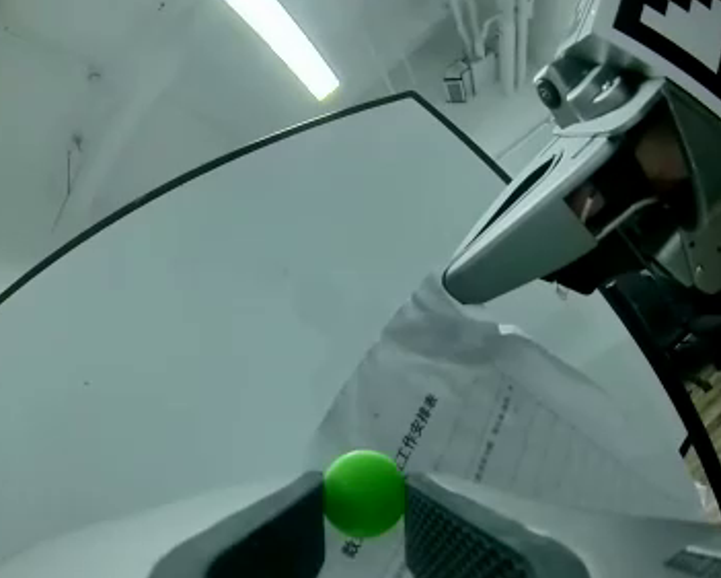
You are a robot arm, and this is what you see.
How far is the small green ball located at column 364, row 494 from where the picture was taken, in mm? about 91 millimetres
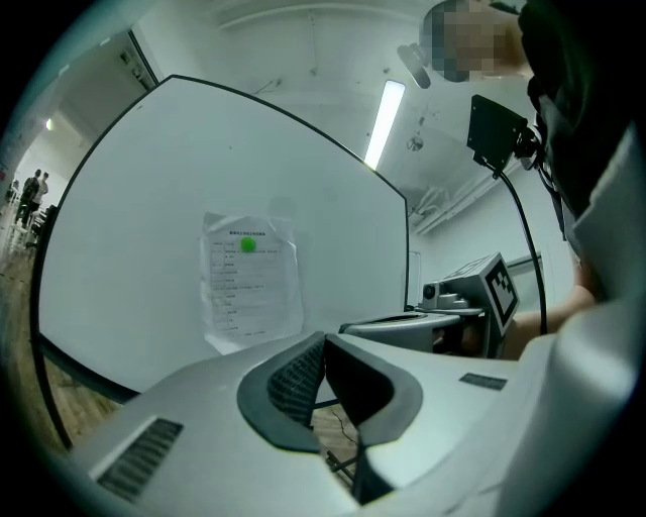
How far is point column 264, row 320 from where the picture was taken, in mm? about 298 millimetres
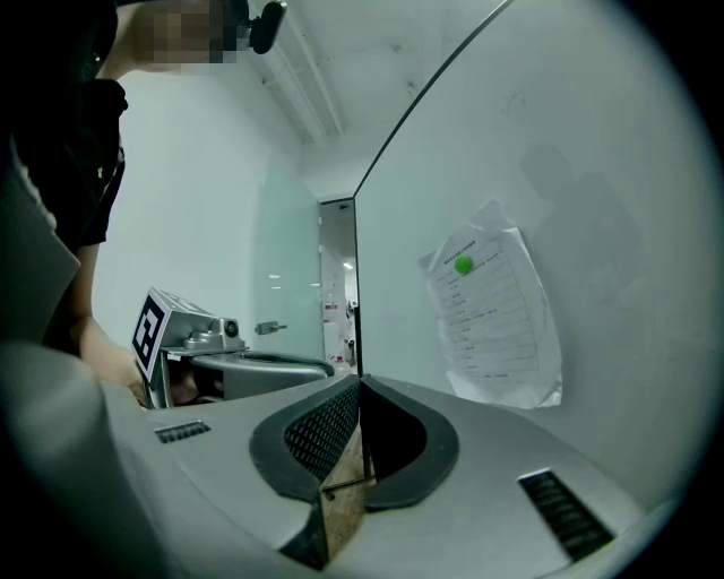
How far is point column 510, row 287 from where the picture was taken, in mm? about 195 millimetres
